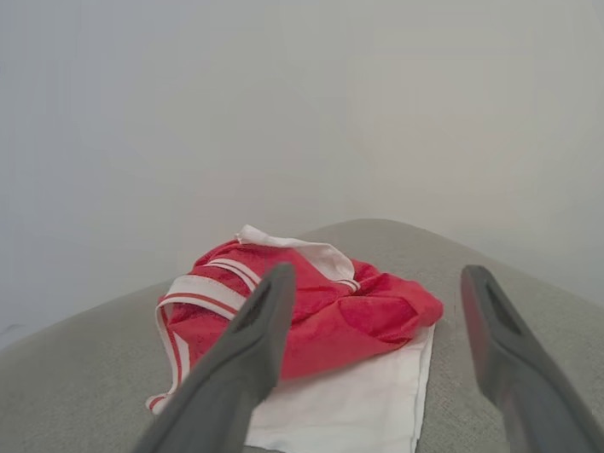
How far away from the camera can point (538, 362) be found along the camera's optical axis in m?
0.07

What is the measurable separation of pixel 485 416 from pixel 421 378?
0.05 metres

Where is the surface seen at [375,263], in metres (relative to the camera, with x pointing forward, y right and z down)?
(0.439, 0.078, 0.039)

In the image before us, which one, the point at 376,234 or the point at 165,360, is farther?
the point at 376,234

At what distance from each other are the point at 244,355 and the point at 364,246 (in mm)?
402

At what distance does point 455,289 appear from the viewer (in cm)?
37.4

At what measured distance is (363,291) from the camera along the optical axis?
13.30 inches

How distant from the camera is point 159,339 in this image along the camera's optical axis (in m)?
0.39

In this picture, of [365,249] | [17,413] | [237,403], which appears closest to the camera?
[237,403]

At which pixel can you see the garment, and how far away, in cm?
(339,314), 29.6 cm

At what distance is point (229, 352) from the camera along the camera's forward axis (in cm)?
8.3

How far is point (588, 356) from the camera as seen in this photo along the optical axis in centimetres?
28.0

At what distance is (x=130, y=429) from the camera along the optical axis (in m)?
0.31

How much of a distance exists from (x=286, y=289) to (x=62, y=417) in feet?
1.04

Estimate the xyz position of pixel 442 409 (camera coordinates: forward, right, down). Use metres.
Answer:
(0.266, 0.090, 0.118)

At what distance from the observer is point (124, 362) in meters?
0.38

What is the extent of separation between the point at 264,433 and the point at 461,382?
0.438 feet

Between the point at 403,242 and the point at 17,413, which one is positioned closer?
the point at 17,413
